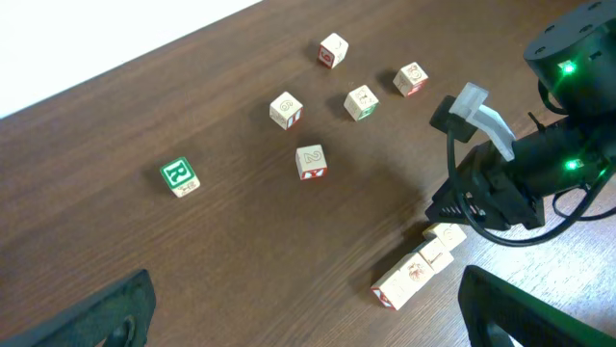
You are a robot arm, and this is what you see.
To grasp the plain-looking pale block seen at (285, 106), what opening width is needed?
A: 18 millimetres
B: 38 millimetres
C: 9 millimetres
B: 38 millimetres
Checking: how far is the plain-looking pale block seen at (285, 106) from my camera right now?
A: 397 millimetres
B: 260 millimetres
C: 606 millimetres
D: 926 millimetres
A: 397 millimetres
